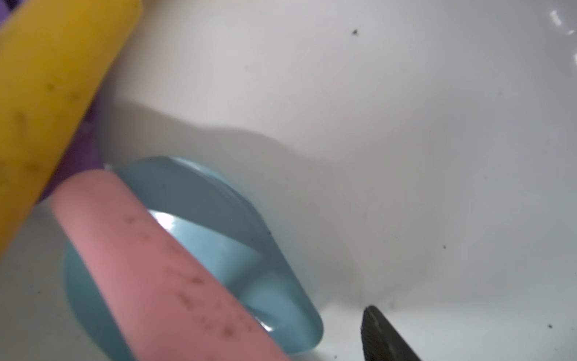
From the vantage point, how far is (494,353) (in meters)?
0.108

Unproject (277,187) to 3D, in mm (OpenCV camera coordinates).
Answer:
(-4, 2, 86)

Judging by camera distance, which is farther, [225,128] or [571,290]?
[571,290]

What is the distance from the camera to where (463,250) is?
97mm

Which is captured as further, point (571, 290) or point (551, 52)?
point (571, 290)

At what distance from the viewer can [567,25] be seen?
73mm

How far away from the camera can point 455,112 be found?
3.23 inches

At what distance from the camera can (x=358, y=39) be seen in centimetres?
7.5

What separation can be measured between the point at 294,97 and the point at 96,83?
5.4 centimetres

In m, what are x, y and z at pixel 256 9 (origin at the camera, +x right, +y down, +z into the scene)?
(-0.009, -0.047, 0.072)

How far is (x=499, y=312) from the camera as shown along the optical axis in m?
0.103

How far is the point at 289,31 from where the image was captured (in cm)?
7.4

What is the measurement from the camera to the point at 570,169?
0.087 m

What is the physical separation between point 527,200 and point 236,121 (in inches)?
4.37

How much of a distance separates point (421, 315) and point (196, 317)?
3.72 inches

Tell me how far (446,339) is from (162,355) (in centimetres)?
11.4

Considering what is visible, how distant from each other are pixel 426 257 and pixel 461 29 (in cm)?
7.7

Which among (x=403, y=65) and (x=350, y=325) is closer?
(x=403, y=65)

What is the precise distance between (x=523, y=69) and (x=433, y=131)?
34 mm

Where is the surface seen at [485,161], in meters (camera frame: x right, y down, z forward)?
(0.071, -0.006, 0.086)

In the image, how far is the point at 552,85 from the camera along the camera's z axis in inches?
3.14
